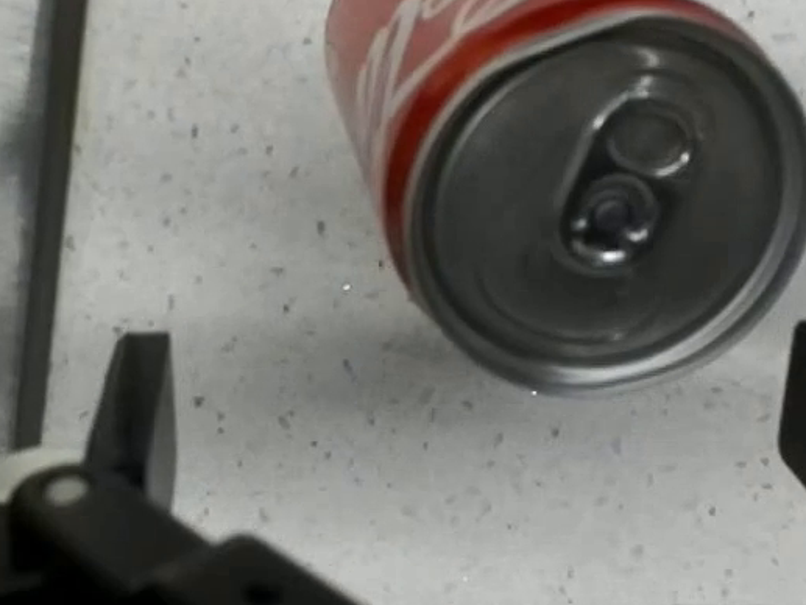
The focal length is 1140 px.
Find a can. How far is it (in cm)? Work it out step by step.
Position in the image: (576, 119)
Endpoints: (376, 207), (775, 69)
Span in pixels = √((775 - 376)² + (207 - 69)²) = 422 px
True span ≈ 5.2 cm
Depth = focal length · true span / span in pixels = 1140 · 5.2 / 422 = 14.0 cm
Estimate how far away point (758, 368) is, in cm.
27.7
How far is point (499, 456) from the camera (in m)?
0.285
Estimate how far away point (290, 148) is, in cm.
25.4
